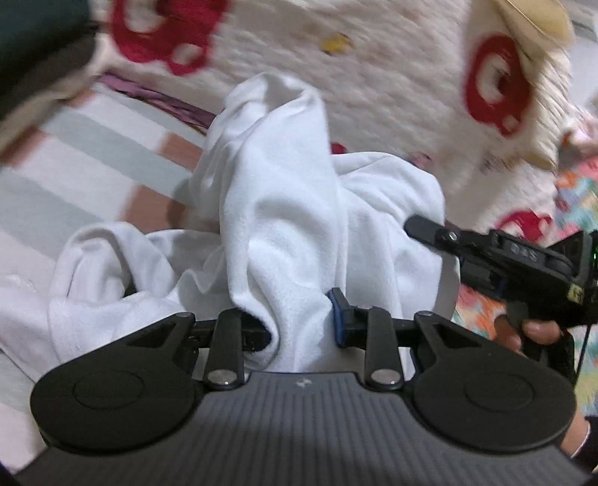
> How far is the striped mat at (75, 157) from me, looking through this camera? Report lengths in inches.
8.7 in from the camera.
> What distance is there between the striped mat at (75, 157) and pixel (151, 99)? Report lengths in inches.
~7.9 in
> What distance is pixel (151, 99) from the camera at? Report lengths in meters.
Maybe 0.366 m.
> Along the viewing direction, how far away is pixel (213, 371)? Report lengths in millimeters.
Approximately 63 mm.
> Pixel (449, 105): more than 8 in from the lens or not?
Yes.
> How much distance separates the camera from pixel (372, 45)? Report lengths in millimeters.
Somewhere near 354 mm.
